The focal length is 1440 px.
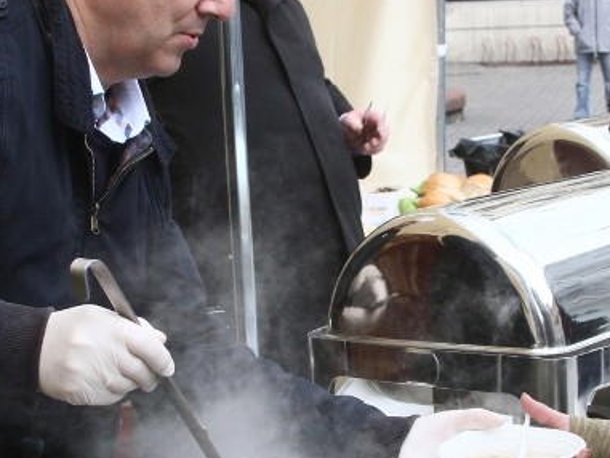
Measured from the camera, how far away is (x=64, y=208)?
1974 millimetres

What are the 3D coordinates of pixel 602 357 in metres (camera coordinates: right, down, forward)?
(0.64, 0.28, 3.05)

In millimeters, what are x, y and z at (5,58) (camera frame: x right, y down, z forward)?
(-386, -219, 1894)

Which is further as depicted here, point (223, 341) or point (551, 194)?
point (551, 194)

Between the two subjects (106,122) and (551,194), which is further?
(551,194)

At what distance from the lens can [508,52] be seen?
75.1 ft

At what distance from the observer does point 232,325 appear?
4.01 metres

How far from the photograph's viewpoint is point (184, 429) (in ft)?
8.69

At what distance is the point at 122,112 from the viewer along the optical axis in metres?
2.17

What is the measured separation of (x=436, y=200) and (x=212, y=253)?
4.17 feet

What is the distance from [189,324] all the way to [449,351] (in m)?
0.85

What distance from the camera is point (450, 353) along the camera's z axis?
10.1 ft

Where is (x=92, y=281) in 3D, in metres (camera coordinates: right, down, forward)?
(-0.28, 0.07, 1.92)

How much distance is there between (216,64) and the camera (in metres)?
4.14

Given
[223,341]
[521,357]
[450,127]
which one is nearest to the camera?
[223,341]

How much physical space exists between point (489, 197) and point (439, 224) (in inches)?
15.0

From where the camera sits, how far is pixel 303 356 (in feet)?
13.7

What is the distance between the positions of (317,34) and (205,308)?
13.0 ft

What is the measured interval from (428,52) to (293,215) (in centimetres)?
231

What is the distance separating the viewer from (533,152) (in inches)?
187

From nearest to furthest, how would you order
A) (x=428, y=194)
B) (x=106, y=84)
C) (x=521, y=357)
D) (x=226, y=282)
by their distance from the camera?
(x=106, y=84) < (x=521, y=357) < (x=226, y=282) < (x=428, y=194)

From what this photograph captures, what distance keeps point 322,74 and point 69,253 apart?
250cm

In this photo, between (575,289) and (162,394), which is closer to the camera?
(162,394)
